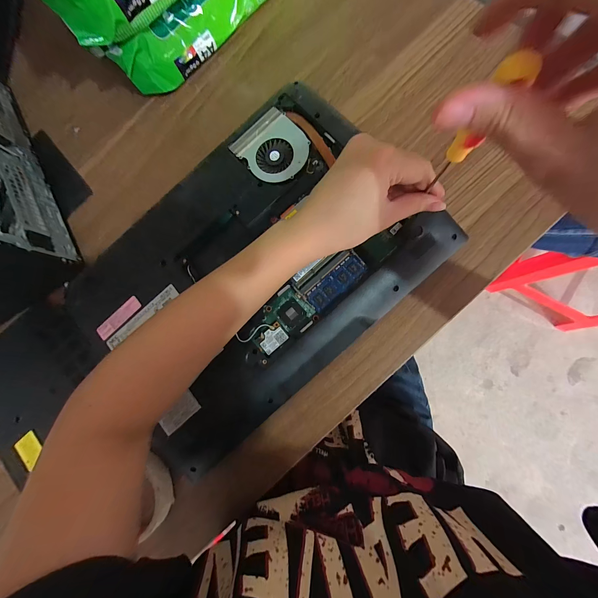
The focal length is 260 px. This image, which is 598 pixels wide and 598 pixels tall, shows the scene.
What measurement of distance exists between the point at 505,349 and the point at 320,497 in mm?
1025

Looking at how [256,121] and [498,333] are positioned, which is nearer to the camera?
[256,121]

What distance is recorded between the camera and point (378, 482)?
281 mm

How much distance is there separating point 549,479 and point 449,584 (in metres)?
1.12

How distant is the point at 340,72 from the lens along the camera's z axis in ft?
1.09

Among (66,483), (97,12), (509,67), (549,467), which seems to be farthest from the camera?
(549,467)

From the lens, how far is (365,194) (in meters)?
0.18

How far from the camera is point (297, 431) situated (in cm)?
28.7

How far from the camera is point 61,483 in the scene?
16.9 cm

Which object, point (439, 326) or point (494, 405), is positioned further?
point (494, 405)

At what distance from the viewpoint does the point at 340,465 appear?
0.34 meters

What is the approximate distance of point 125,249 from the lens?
31.0cm

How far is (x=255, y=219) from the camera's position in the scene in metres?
0.29

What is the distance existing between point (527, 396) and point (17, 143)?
1430 millimetres

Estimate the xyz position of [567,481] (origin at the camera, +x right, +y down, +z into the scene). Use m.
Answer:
(0.888, 0.605, 0.872)

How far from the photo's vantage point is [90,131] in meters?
0.38

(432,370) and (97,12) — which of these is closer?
(97,12)

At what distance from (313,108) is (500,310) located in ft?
3.37

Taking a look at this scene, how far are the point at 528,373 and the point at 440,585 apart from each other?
1069 mm

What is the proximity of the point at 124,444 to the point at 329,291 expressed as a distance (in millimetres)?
211

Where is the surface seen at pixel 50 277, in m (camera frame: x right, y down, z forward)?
(-0.324, -0.028, 0.344)

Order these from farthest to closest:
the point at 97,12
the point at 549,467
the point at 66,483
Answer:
the point at 549,467
the point at 97,12
the point at 66,483

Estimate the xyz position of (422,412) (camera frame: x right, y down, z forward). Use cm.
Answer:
(21.8, 20.0, 46.5)
